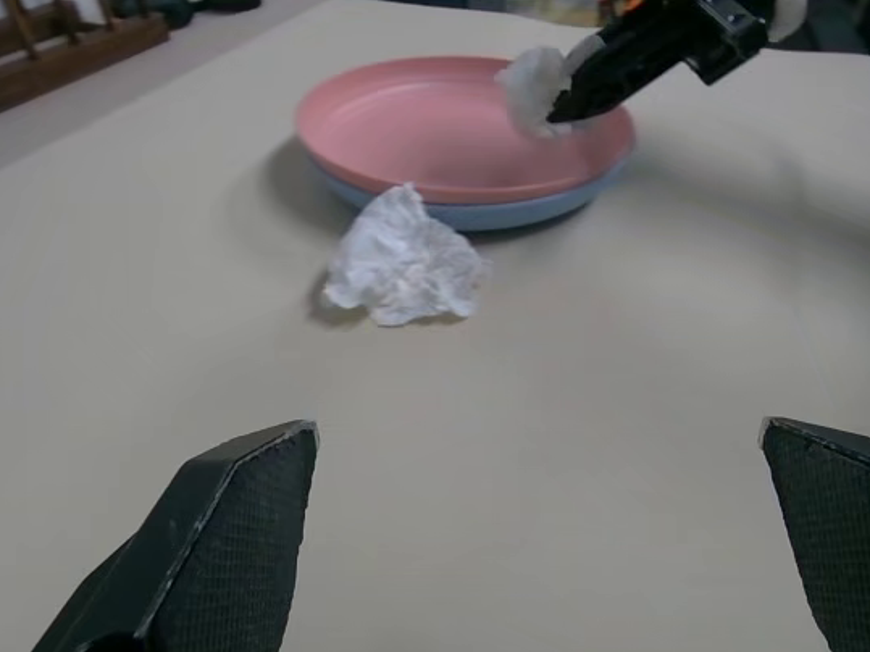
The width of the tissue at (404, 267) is 6.3 cm.
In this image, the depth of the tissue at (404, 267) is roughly 28.4 cm.
